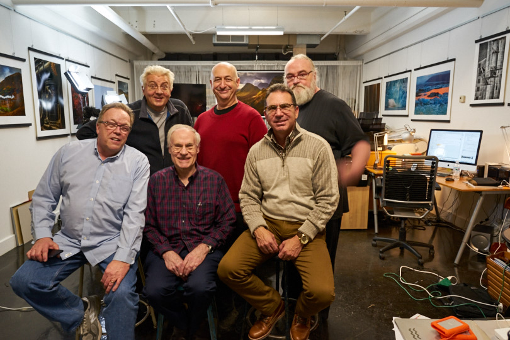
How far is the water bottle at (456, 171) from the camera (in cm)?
350.6
